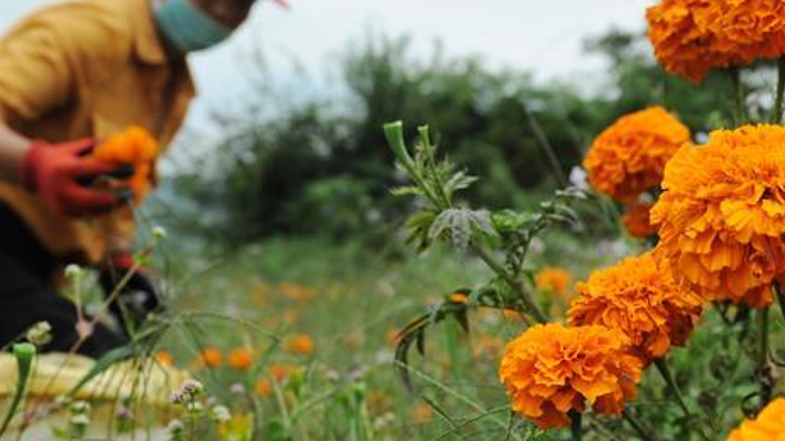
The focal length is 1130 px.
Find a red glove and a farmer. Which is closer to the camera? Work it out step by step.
Red glove: pixel (66, 178), depth ≈ 177.5 cm
Farmer: pixel (43, 141), depth ≈ 208.9 cm
Compare the depths: 177.5 < 208.9
Closer to the camera: red glove
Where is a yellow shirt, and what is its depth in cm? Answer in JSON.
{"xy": [51, 103], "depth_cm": 202.5}
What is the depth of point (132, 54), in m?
2.14
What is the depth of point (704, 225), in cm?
87.7
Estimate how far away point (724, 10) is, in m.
1.06
